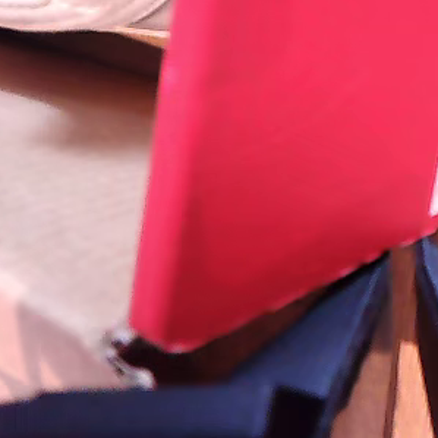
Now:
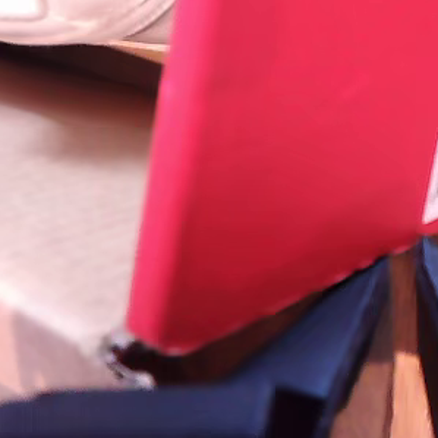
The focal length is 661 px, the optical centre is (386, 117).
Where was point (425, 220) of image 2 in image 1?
[432, 212]
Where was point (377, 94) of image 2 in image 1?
[384, 81]
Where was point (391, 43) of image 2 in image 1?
[399, 29]
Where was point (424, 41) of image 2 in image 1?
[432, 27]
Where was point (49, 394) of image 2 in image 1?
on the gripper
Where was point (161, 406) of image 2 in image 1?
on the gripper
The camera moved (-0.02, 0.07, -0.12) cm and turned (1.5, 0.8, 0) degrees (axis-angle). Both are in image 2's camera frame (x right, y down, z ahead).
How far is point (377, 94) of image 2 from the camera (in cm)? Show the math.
Match in image 1: (384, 81)
Lens distortion: small
Without the rotation = (384, 81) rotated by (-1.5, -0.8, 0) degrees = (375, 98)
Parallax in y = 98 − 94 = 4 px, too small to triangulate
Depth by eye ≈ 9.7 cm
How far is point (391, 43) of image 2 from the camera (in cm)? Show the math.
Match in image 1: (399, 29)
Lens distortion: small
Without the rotation = (399, 29) rotated by (-1.5, -0.8, 0) degrees = (390, 47)
Parallax in y = 47 − 43 = 4 px, too small to triangulate
Depth by eye ≈ 9.6 cm
